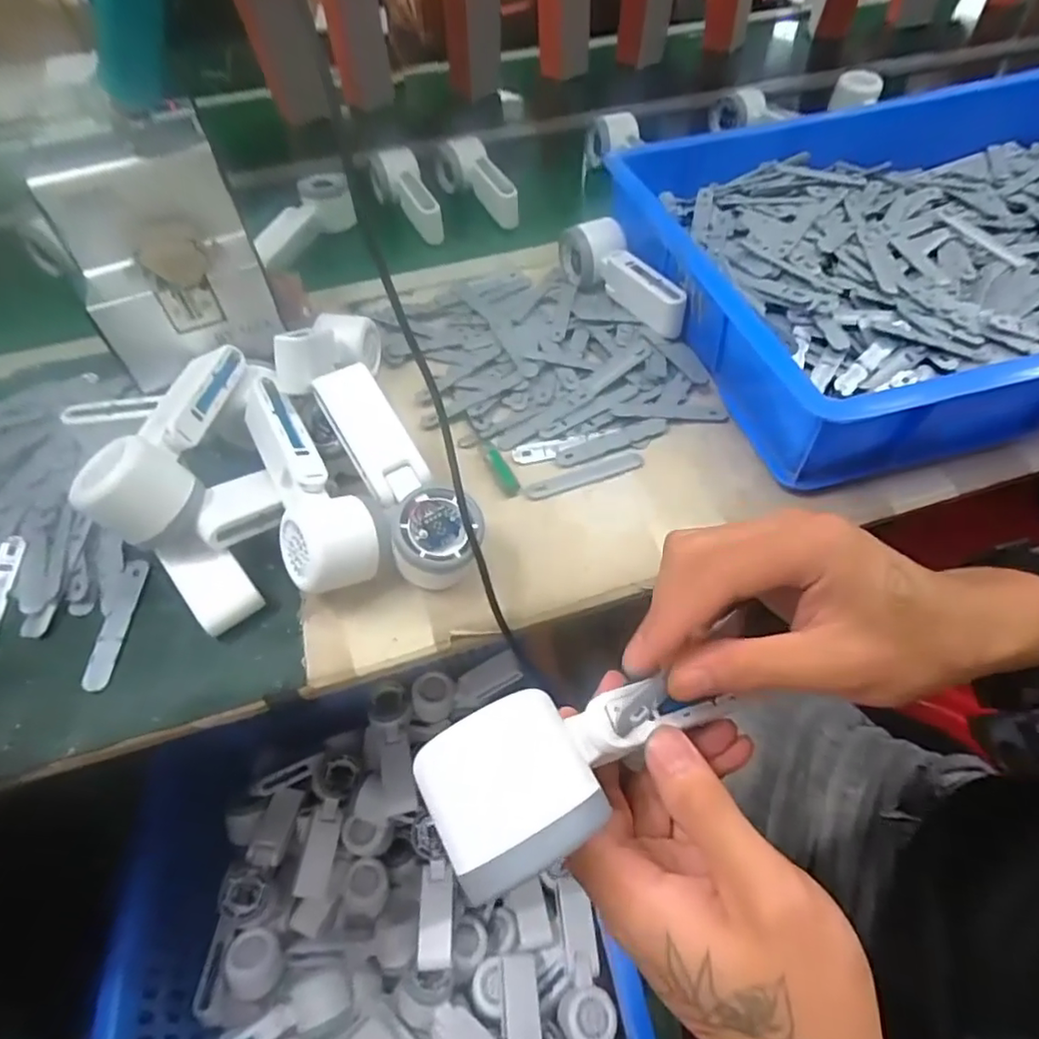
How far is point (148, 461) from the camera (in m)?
0.401
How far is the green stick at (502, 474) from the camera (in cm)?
46.9
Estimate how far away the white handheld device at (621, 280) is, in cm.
58.9
